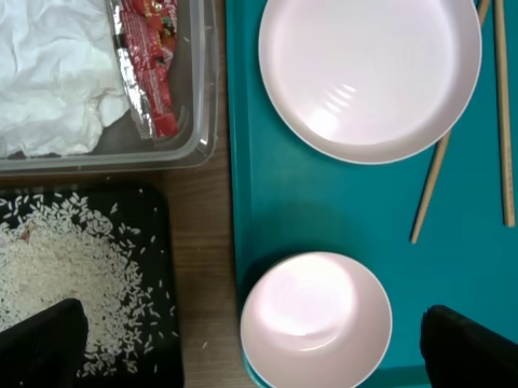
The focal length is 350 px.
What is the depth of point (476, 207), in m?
0.321
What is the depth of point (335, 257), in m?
0.278
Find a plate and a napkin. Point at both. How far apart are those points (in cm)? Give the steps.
Plate: at (368, 70), depth ~ 30.2 cm
Napkin: at (28, 74), depth ~ 26.4 cm
Gap across the image ~ 27.1 cm
Depth gap = 30.2 - 26.4 = 3.8 cm
Distance = sqrt(gap across the image**2 + depth gap**2) = sqrt(27.1**2 + 3.8**2) = 27.4 cm
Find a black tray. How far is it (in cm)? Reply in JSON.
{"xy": [158, 205], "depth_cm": 30.4}
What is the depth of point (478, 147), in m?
0.317
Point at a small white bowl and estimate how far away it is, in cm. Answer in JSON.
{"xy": [314, 317], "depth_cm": 31.6}
